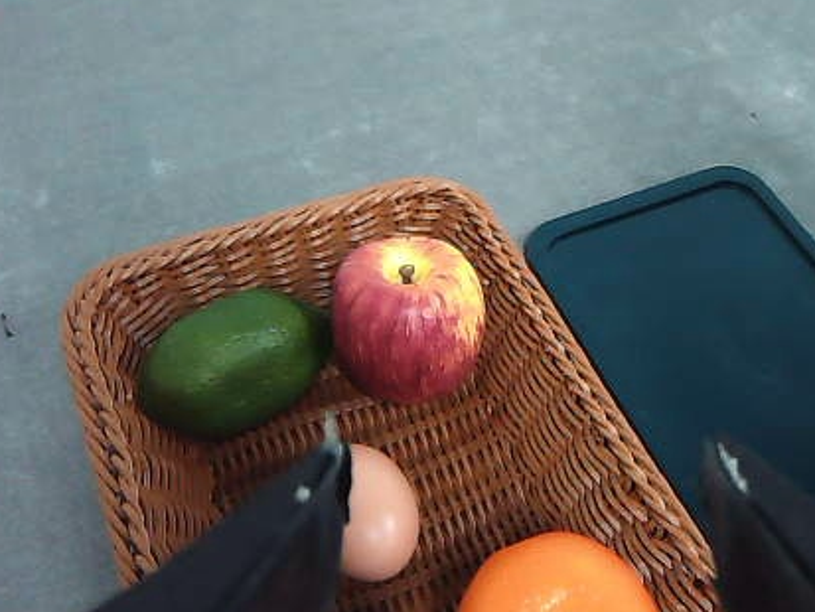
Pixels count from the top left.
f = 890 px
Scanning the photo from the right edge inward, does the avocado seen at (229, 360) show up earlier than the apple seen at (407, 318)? No
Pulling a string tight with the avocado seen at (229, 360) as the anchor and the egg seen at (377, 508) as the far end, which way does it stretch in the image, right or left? Right
